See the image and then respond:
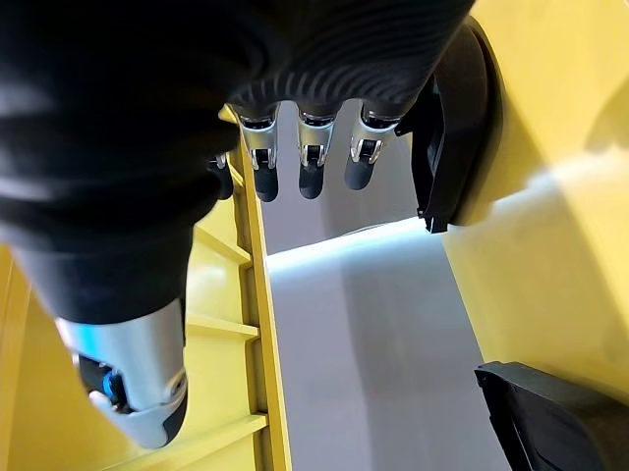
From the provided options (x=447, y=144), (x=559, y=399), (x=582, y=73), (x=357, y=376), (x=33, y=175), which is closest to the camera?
(x=33, y=175)

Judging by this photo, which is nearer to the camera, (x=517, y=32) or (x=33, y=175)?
(x=33, y=175)

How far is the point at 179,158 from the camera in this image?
0.175 ft

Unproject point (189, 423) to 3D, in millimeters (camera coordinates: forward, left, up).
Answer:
(304, 107, -169)

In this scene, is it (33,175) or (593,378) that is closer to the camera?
(33,175)

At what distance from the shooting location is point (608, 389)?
0.588 ft

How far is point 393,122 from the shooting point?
0.419 feet

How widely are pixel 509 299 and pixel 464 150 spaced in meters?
0.145

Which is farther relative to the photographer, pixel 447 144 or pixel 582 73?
pixel 447 144

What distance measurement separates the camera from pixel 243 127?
0.479ft

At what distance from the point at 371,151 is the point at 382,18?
0.302 ft

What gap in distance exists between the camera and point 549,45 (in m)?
0.151

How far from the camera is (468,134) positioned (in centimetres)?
21.2

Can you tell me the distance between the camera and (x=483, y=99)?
0.199 metres

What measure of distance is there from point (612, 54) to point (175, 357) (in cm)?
19.1

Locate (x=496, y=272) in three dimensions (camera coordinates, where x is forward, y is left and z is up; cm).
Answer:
(28.8, -18.3, -2.0)

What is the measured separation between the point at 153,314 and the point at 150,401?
2.6 centimetres

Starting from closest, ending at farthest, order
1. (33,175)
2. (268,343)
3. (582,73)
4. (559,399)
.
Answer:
(33,175)
(582,73)
(559,399)
(268,343)

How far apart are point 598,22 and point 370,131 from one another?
0.100m

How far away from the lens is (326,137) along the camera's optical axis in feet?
0.504

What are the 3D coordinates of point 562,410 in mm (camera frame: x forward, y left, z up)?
(163, -139, -85)

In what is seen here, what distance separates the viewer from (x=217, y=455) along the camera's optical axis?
0.324m

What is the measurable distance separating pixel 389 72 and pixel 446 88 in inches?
6.09
